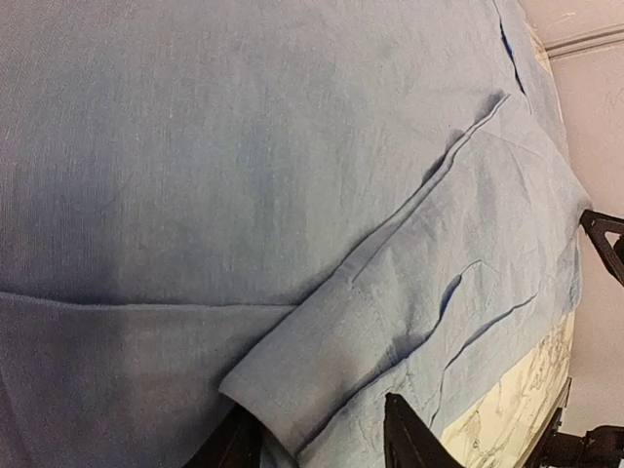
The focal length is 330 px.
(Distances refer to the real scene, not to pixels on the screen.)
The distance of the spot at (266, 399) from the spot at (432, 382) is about 88mm.
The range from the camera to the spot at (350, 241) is 119mm.
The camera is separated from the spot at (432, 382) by 138mm.
